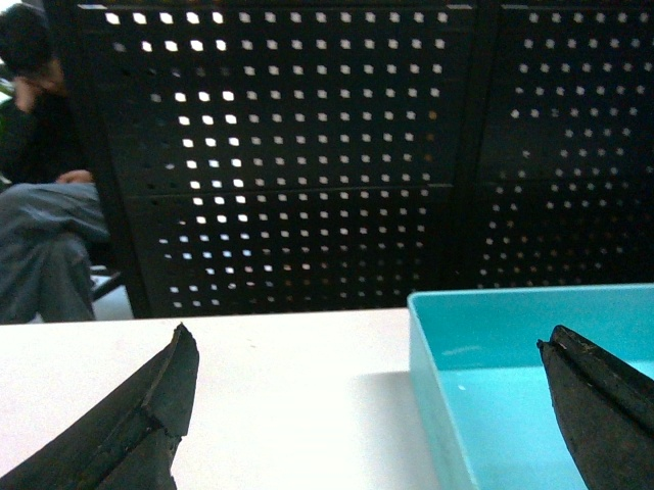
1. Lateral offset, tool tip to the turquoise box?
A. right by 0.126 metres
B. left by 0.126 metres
A. right by 0.126 metres
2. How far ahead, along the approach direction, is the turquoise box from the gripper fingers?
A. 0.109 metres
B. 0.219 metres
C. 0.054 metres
B. 0.219 metres
